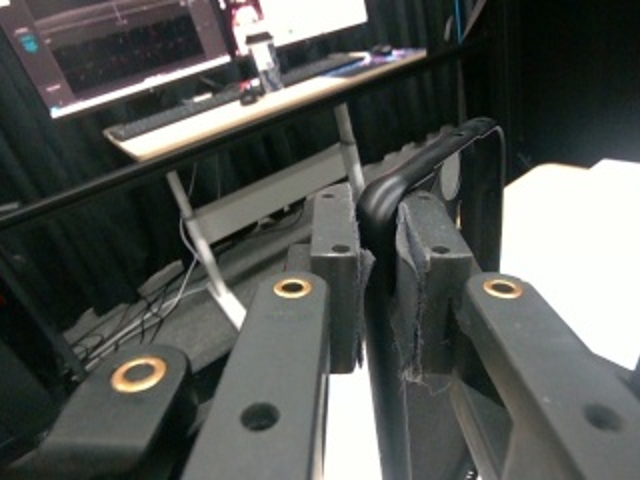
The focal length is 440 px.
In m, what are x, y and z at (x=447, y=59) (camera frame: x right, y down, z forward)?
(0.396, -0.563, 1.327)

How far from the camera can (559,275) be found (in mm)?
451

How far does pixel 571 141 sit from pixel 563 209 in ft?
3.310

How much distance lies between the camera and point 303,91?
131.1 centimetres

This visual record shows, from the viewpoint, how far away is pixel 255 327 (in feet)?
0.220

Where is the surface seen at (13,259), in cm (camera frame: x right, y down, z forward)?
(-81.9, 5.1, 120.0)

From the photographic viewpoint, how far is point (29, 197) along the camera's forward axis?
1727 mm

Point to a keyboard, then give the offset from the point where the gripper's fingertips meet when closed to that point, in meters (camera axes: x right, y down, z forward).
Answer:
[215,101], offset (-0.361, -0.462, 1.344)

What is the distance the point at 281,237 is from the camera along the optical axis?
2.190 metres

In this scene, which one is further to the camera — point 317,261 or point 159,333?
point 159,333

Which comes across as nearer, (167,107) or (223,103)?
(223,103)

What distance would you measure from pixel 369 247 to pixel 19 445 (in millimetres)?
1607

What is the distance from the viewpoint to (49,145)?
67.03 inches

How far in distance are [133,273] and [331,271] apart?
85.42 inches

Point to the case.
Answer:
[421, 169]

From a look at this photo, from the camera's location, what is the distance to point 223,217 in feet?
5.860

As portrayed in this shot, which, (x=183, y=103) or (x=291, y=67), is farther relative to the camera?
(x=291, y=67)

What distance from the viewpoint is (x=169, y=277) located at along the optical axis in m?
2.137

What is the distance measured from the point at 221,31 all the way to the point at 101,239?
40.08 inches
